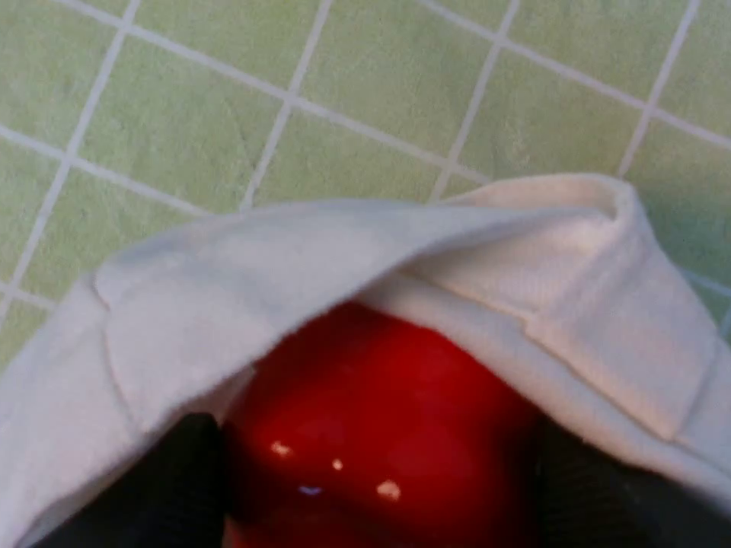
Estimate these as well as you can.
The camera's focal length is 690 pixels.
What's the camera's distance to the spot at pixel (562, 122)? Answer in a sentence.
The distance between the camera and the spot at pixel (562, 122) comes out to 20.1 cm.
What's the camera's distance to the spot at pixel (458, 381)? Answer in a sentence.
The distance between the camera and the spot at pixel (458, 381) comes out to 10.5 cm.
What's the camera's distance to the spot at pixel (500, 376)? Answer in a sentence.
The distance between the camera and the spot at pixel (500, 376) comes out to 10.6 cm.
What's the camera's distance to the spot at pixel (262, 58)? Answer in a sentence.
The distance between the camera and the spot at pixel (262, 58) comes out to 19.1 cm.
What's the camera's distance to the spot at pixel (374, 515)? Answer in a sentence.
The distance between the camera and the spot at pixel (374, 515) comes out to 9.7 cm.
What's the camera's distance to the spot at pixel (247, 514)? Answer in a sentence.
The distance between the camera and the spot at pixel (247, 514) comes out to 10.6 cm.
